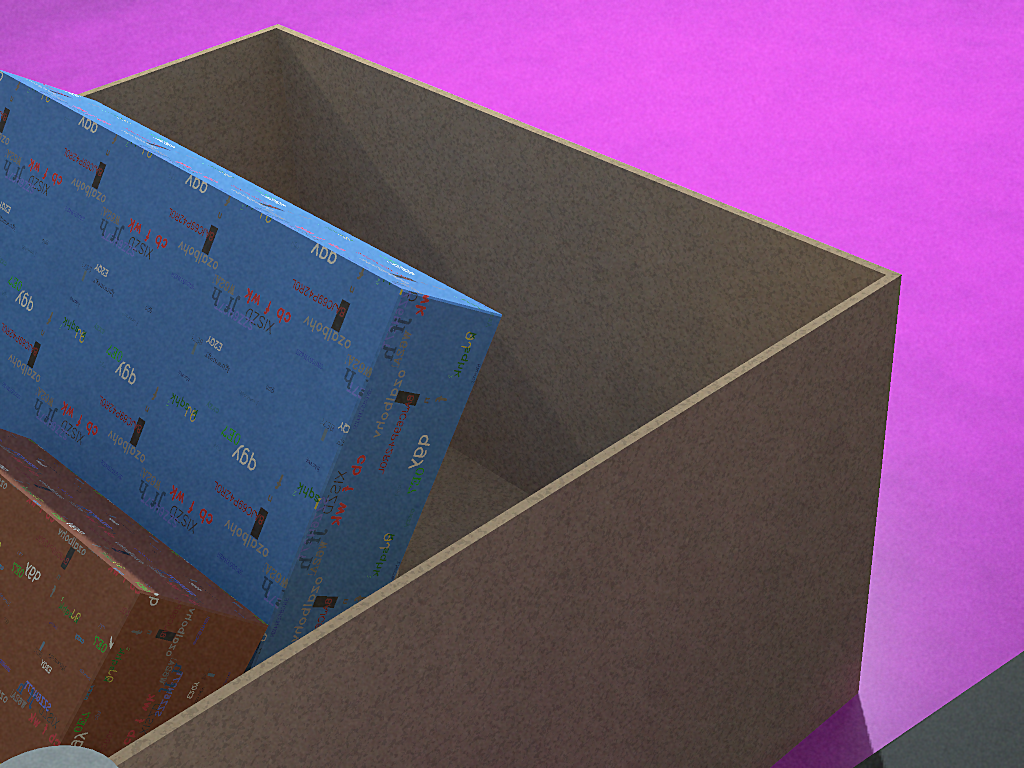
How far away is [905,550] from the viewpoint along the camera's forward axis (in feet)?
2.647

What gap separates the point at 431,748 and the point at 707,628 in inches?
5.53

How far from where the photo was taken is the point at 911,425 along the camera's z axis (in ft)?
2.940

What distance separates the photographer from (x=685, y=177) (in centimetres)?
116.5

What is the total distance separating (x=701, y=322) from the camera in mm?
694

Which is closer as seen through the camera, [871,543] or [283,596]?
[283,596]

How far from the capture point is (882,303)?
0.602 m

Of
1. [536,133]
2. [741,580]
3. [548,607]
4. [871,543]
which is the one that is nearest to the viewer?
[548,607]

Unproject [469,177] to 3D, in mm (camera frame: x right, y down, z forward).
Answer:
(-21, -101, 775)

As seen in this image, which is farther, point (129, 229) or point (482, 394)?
point (482, 394)

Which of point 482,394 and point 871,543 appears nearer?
point 871,543

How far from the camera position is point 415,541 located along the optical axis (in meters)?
0.826

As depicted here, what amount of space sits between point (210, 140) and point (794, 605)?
1.328 ft

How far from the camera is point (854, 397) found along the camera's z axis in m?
0.615

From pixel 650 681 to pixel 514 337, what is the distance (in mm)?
257

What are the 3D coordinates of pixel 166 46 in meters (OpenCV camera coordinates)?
(-0.311, -0.303, 1.429)

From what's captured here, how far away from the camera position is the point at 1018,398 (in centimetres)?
91.3

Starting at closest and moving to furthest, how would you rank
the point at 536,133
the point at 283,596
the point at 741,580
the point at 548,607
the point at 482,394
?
the point at 548,607, the point at 283,596, the point at 741,580, the point at 536,133, the point at 482,394

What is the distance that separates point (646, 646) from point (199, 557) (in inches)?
6.61

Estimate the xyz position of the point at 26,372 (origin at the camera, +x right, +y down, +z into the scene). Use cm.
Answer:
(-20.6, -0.5, 67.3)

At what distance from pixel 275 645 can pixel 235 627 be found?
0.095 feet

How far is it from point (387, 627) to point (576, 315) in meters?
0.314

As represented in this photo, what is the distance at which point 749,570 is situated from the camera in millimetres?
610
